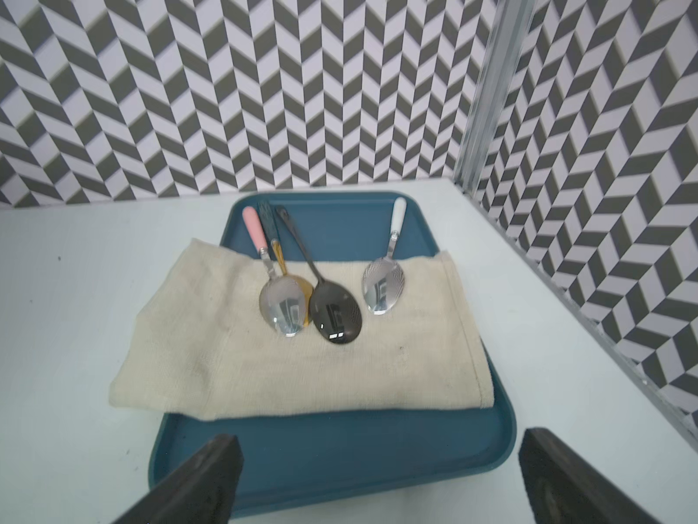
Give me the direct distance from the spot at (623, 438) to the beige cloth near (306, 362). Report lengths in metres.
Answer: 0.234 metres.
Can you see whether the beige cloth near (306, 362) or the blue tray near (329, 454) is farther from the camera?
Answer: The beige cloth.
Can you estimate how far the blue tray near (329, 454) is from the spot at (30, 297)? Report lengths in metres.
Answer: 0.303 metres.
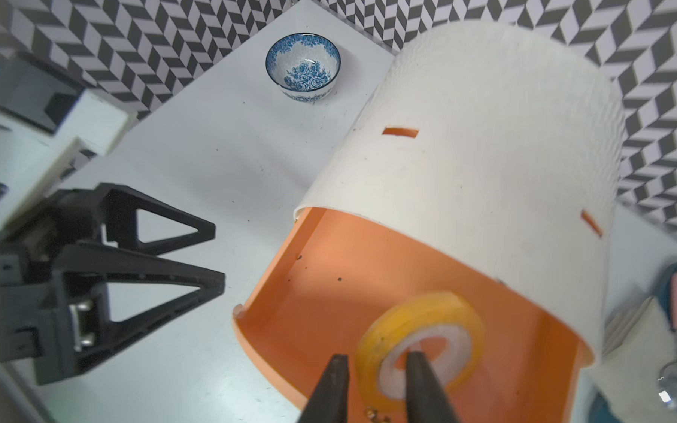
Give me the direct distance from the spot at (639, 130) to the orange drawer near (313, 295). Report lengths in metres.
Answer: 0.481 metres.
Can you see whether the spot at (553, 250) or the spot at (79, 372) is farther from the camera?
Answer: The spot at (79, 372).
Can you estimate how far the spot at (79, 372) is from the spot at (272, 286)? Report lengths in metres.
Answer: 0.106 metres.
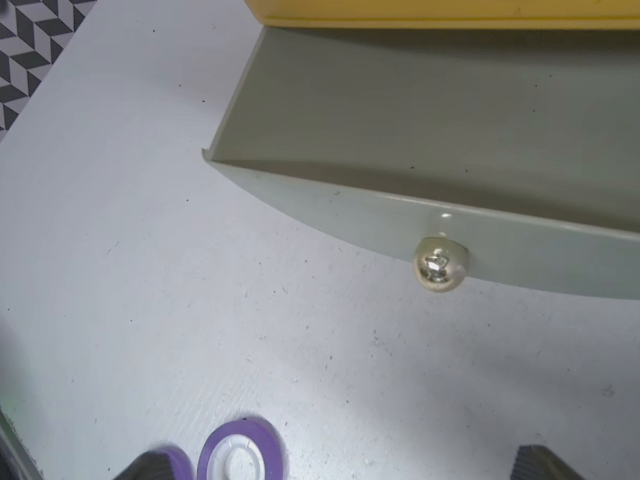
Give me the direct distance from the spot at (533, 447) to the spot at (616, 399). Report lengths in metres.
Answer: 0.114 metres.
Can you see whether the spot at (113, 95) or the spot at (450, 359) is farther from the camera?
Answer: The spot at (113, 95).
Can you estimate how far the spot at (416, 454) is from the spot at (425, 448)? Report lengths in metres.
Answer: 0.005 metres.
